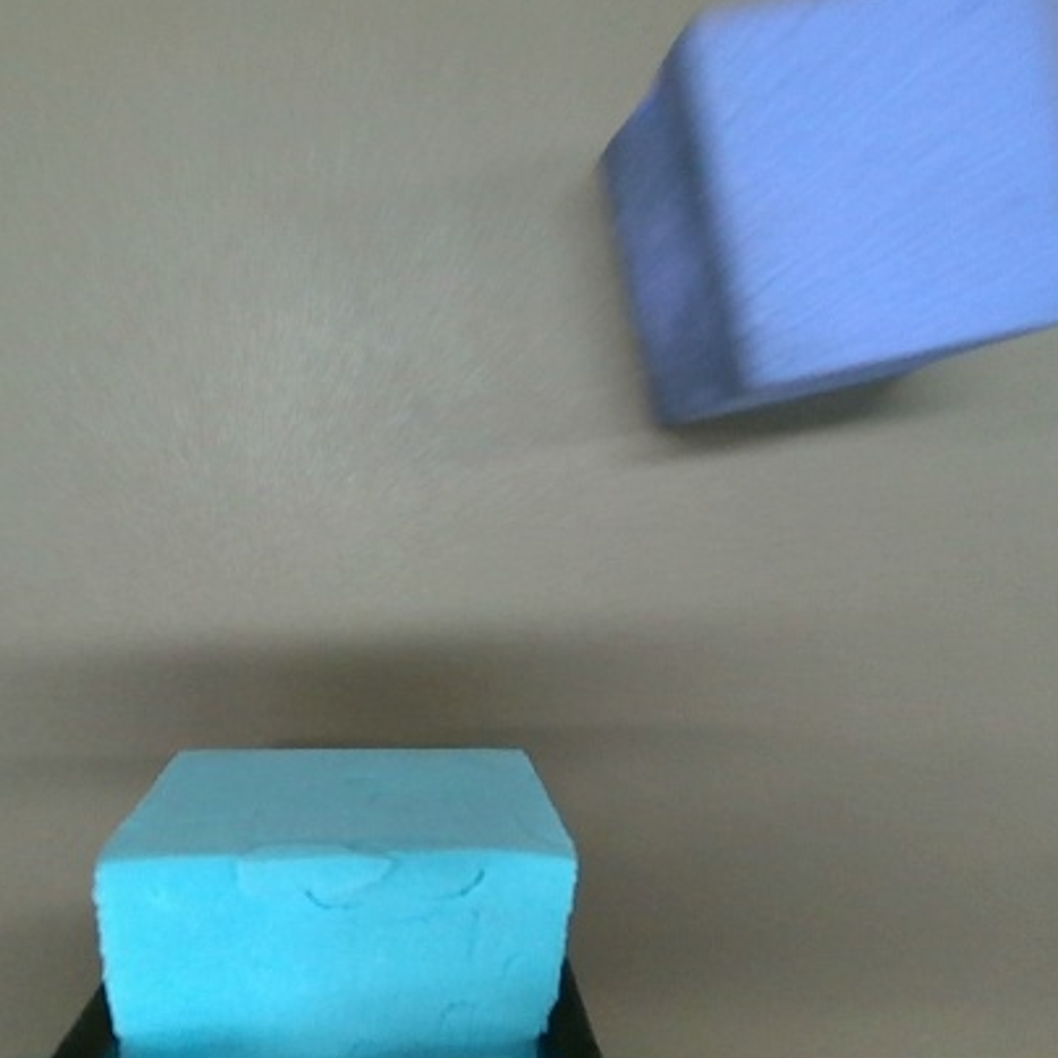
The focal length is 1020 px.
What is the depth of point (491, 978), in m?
0.132
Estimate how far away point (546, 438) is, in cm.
22.1
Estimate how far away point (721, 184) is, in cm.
16.2
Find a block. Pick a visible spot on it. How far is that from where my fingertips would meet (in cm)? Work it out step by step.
Where the fingertips would meet: at (342, 1007), depth ≈ 16.4 cm
Block: at (331, 925), depth ≈ 12.9 cm
Forward = object depth - fingertip depth = 12.9 - 16.4 = -3.5 cm
Right of the fingertips ≈ 0.1 cm
Down from the fingertips ≈ -2.4 cm
Total distance = √(forward² + right² + down²) = √((-3.5)² + 0.1² + (-2.4)²) = 4.2 cm
